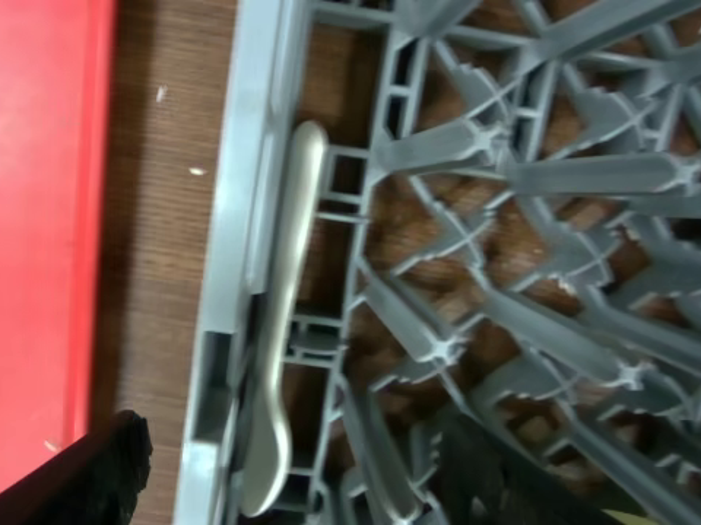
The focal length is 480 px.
- can u tell if the grey dishwasher rack seen at (530, 191) is left or right of gripper
- right
